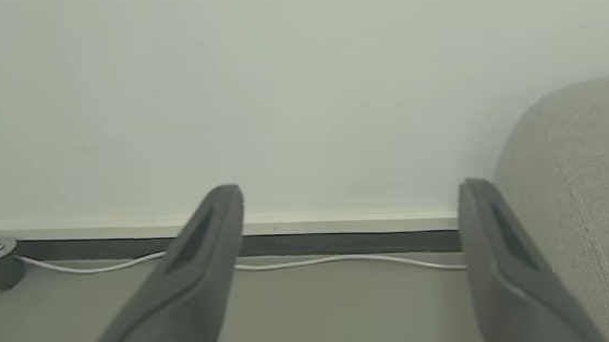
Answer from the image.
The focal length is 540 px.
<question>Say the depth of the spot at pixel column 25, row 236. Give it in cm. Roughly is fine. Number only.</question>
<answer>94</answer>
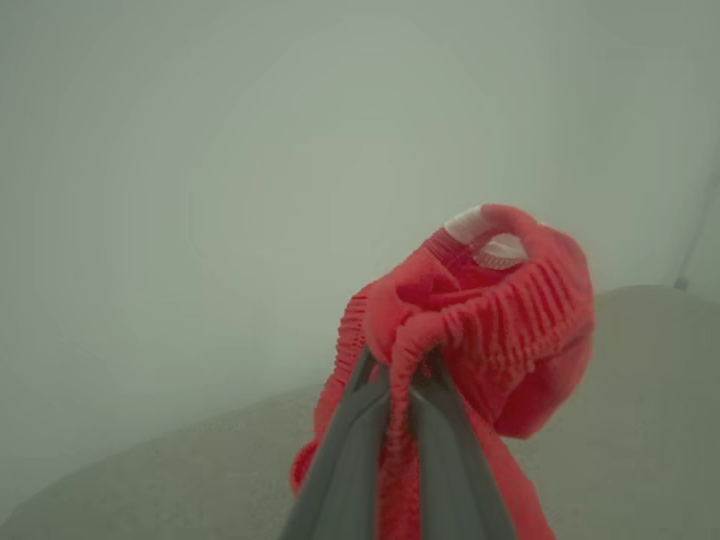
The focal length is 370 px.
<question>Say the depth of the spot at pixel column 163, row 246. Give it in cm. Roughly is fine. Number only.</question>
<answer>41</answer>
